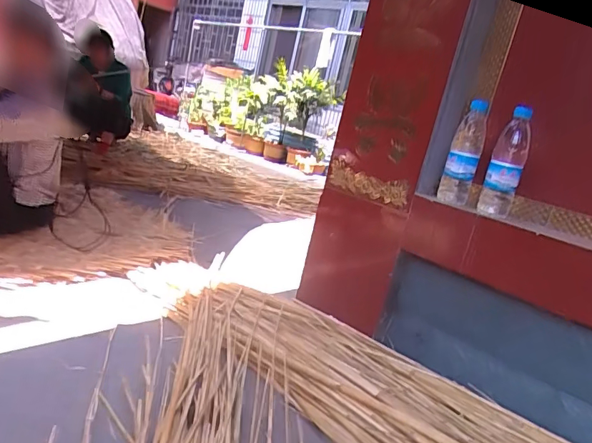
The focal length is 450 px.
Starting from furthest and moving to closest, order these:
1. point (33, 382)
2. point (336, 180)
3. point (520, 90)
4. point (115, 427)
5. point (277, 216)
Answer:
1. point (277, 216)
2. point (336, 180)
3. point (520, 90)
4. point (33, 382)
5. point (115, 427)

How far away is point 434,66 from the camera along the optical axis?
946 mm

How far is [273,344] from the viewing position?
1003 mm

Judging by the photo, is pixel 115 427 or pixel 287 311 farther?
pixel 287 311

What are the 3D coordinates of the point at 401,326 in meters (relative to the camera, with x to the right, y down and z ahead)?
(0.249, 0.249, 1.060)

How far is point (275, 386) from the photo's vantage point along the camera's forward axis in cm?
89.8

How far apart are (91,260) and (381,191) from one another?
3.544 feet

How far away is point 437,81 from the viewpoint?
0.95m

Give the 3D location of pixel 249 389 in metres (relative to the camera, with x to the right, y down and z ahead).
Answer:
(-0.098, 0.356, 0.954)

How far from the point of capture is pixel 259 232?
2.38 metres

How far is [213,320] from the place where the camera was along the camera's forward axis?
43.17 inches

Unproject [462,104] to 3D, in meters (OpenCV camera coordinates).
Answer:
(0.354, -0.248, 0.951)

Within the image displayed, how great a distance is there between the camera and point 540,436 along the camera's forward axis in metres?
0.82

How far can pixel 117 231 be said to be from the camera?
6.202 ft

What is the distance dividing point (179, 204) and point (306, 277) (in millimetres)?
1002

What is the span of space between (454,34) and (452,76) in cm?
8.5

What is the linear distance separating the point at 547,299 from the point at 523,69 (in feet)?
1.55

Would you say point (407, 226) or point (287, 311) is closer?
point (407, 226)

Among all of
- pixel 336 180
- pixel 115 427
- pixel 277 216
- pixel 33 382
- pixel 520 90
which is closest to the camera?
pixel 115 427

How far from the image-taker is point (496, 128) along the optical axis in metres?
0.94

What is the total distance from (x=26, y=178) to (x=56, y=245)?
256 millimetres

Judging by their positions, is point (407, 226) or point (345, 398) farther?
point (407, 226)

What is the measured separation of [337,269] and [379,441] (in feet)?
4.07
